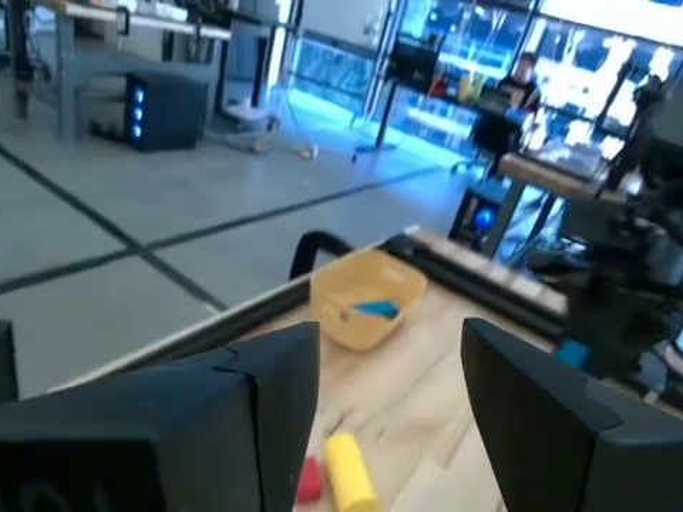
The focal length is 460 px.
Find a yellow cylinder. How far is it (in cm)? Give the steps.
Pixel: (350, 482)
Opposite edges: (329, 479), (366, 470)
Apparent size = √((366 - 329)² + (479 - 470)²) = 38 px
True size ≈ 3.0 cm
Depth = focal length · true size / apparent size = 460 · 3.0 / 38 = 36.3 cm
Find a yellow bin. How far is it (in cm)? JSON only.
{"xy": [369, 276], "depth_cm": 64.0}
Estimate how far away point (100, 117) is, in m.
3.277
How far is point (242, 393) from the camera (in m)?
0.062
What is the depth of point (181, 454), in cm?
4.0
